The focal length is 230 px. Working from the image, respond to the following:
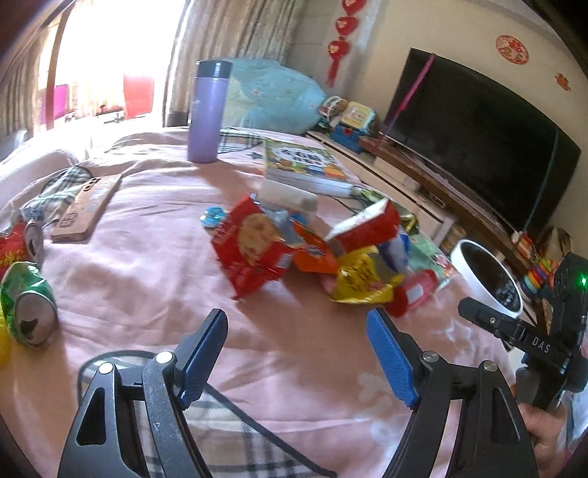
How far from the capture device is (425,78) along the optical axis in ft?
2.888

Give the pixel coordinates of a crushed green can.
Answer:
[28,305]

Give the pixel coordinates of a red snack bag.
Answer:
(254, 246)

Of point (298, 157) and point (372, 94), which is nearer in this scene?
point (298, 157)

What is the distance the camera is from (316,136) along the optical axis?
1.454m

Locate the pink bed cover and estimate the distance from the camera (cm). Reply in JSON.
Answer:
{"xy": [147, 287], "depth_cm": 18.8}

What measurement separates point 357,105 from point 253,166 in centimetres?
128.0

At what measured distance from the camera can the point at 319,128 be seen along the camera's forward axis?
1.519 m

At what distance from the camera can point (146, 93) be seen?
183.9 cm

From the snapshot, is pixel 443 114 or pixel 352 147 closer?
pixel 443 114

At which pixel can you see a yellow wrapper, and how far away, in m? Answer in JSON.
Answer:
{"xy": [362, 279], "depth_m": 0.205}

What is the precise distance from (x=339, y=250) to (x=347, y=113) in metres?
1.469

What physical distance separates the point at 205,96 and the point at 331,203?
29.7cm

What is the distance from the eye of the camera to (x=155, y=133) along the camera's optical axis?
1.522 ft

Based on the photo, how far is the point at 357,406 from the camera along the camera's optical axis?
0.522 feet

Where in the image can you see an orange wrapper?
[316, 254]

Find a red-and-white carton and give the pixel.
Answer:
(368, 224)

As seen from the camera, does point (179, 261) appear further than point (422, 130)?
No

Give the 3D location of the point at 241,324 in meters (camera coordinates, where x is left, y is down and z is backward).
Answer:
(0.050, 0.065, -0.191)

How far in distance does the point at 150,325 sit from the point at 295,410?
0.142 meters

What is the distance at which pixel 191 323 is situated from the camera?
17.9 cm

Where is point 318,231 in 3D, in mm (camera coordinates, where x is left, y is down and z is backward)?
(-29, -28, -317)

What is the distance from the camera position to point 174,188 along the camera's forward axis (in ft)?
1.016
